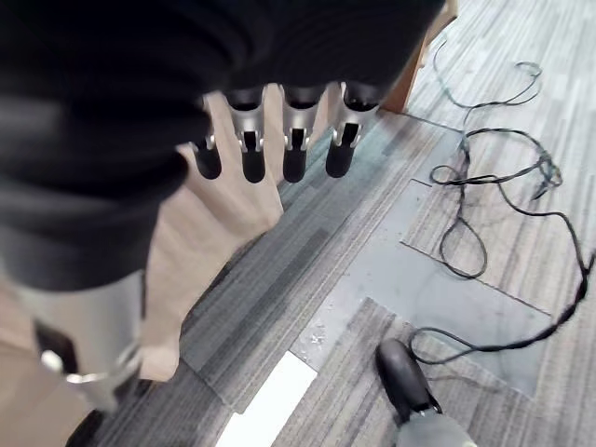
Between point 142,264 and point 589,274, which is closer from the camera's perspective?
point 142,264

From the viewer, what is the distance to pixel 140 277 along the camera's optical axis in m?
0.079

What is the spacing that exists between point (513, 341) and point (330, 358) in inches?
14.01

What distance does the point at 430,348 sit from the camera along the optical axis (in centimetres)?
57.8

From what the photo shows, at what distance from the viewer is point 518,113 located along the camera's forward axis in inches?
34.66

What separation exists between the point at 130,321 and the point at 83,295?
0.019 meters

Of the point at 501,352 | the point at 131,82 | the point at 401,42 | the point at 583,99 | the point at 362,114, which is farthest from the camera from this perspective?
the point at 583,99

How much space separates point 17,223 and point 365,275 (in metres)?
0.654

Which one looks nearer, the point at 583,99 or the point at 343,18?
the point at 343,18

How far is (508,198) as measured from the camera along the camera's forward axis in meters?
0.728

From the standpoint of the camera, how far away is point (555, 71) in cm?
97.0

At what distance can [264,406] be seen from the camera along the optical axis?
1.826 ft

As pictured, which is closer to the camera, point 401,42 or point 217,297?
point 401,42

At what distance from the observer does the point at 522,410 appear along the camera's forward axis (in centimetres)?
51.2

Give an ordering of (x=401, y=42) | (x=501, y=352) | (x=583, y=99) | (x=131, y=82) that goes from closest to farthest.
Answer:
(x=131, y=82) → (x=401, y=42) → (x=501, y=352) → (x=583, y=99)

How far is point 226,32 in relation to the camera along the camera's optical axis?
53mm

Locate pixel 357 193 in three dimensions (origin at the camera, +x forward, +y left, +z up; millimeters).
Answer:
(784, -177, 127)

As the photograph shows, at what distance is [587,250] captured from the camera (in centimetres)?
63.7

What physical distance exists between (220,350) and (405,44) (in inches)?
24.95

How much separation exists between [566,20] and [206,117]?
1759 millimetres

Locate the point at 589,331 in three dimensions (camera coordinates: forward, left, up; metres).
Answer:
(0.560, -0.577, -0.178)

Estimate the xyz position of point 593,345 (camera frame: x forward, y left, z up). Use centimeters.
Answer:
(54.8, -57.5, -20.1)

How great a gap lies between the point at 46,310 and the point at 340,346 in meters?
0.585
